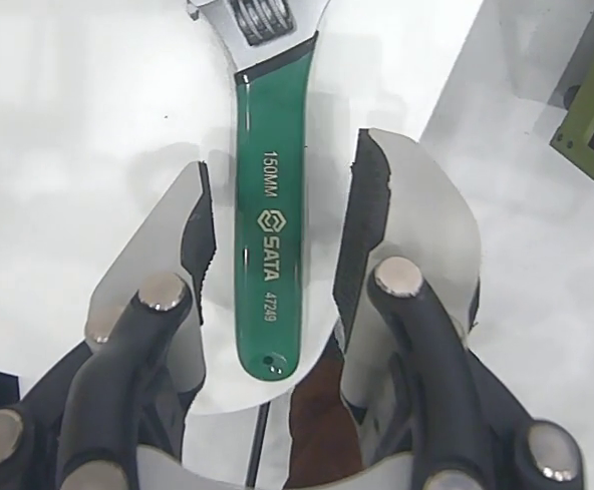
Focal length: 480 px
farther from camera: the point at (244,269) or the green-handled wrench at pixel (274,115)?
the point at (244,269)
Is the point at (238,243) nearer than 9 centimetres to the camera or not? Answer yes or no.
no
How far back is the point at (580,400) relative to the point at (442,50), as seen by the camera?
102.0 centimetres
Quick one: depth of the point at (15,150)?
13.2 centimetres
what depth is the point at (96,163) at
13.3 centimetres
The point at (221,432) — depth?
109.4 centimetres
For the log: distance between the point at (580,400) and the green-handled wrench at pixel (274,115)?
126.3 centimetres
